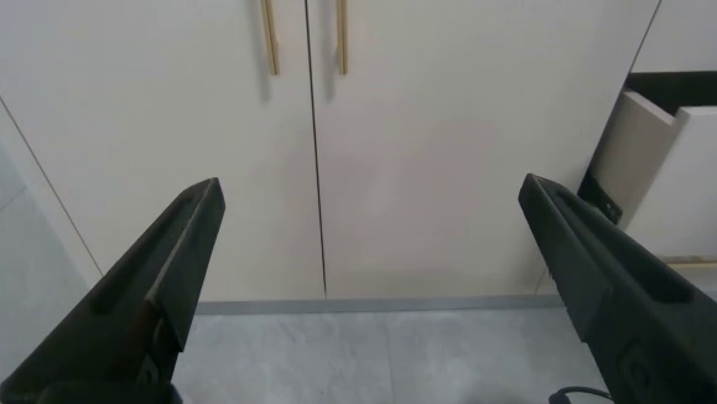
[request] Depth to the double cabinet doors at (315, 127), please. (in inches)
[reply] 21.7 in
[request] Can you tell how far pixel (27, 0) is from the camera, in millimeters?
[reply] 432 mm
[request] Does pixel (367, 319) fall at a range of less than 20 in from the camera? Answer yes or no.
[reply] no
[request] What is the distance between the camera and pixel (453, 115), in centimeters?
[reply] 55.2 cm
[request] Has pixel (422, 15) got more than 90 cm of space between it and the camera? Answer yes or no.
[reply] no
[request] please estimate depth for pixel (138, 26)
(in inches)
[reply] 17.9 in
